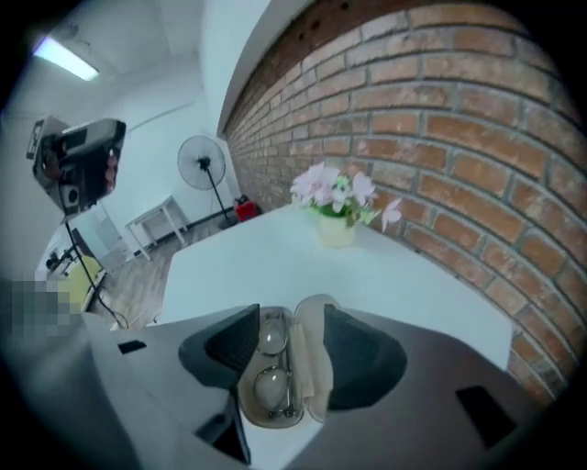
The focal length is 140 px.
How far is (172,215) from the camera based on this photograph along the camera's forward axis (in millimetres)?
2065

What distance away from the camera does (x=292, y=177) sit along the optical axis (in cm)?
66.0

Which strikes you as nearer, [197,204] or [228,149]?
[228,149]

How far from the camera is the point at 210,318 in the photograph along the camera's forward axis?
0.07m

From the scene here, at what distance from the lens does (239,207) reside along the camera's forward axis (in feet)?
4.46

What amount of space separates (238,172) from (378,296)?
2.24 m

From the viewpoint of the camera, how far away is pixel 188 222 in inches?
89.73

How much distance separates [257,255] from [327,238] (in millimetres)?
187

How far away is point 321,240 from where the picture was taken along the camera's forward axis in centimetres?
35.5

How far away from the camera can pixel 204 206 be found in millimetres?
2301

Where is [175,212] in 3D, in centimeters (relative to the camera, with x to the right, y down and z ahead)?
(-215.1, -45.2, 207.2)

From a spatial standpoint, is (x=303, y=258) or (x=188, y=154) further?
(x=188, y=154)

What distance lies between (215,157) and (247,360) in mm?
2386

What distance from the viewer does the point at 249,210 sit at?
142.3 centimetres

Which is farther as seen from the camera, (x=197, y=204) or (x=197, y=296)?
(x=197, y=204)

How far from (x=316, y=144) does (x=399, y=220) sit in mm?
358

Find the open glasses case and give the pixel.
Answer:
[307,373]

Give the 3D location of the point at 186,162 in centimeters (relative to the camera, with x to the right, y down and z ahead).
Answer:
(-150.4, -106.3, 153.0)
